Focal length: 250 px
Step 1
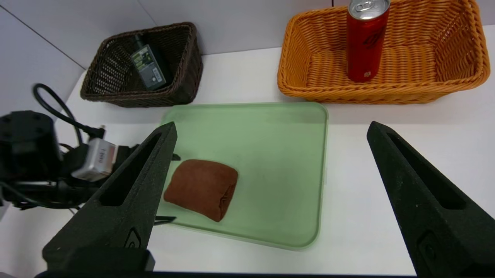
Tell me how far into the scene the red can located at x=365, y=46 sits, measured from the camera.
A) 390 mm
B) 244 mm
A)
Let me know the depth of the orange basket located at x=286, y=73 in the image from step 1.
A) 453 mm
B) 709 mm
A)
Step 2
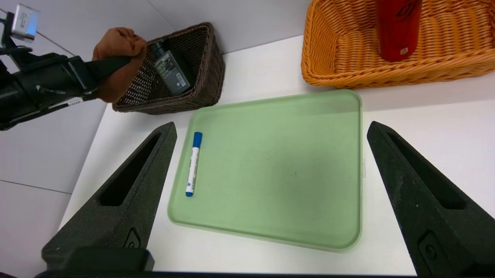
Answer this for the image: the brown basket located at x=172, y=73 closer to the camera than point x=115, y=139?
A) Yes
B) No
A)
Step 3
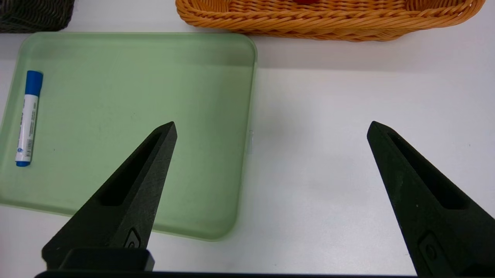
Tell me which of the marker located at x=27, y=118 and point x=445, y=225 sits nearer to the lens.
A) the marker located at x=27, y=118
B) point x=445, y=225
B)
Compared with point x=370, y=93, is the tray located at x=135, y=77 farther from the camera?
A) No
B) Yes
B)
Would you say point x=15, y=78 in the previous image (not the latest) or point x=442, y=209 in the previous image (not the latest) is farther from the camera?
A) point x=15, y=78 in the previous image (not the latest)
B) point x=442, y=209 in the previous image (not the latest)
A)
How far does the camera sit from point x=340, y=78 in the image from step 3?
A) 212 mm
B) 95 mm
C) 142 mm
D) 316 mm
D)
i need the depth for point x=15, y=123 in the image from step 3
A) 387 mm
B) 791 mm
A)
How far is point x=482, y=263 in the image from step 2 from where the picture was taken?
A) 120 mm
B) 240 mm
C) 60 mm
C)
